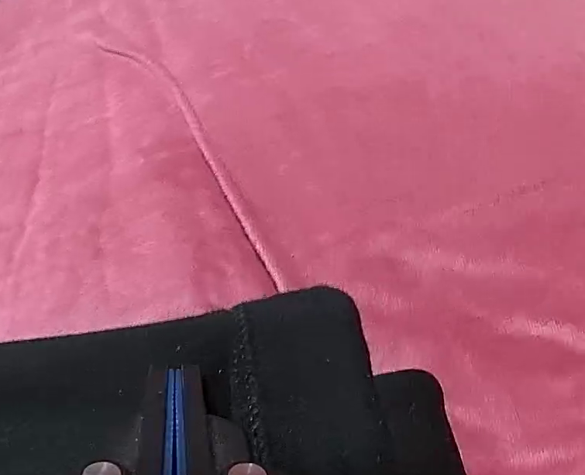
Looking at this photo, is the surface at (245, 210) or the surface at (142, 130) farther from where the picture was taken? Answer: the surface at (142, 130)
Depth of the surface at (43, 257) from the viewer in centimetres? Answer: 20cm
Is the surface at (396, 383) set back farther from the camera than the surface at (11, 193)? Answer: no
